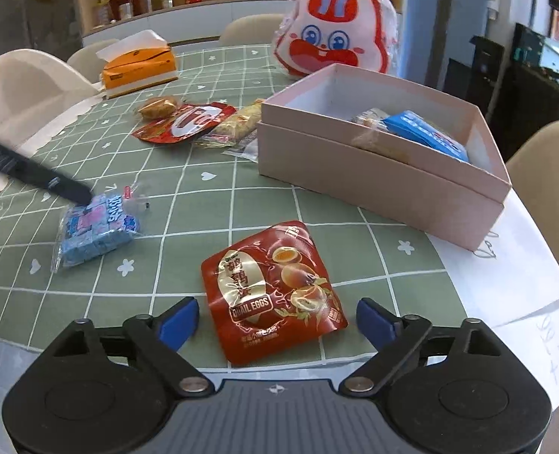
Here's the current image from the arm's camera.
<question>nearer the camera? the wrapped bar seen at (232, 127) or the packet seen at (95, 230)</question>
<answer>The closer one is the packet.</answer>
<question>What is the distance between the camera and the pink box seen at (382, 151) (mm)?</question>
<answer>It's 181 millimetres away.</answer>
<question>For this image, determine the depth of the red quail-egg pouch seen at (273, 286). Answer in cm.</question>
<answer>I'd say 15.2 centimetres.</answer>
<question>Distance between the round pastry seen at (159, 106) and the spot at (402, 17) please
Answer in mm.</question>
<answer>That's roughly 1378 millimetres.</answer>
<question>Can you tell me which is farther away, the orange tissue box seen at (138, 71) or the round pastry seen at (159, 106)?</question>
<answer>The orange tissue box is further away.</answer>
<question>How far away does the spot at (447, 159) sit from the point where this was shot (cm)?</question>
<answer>The spot at (447, 159) sits about 16.0 centimetres away.</answer>
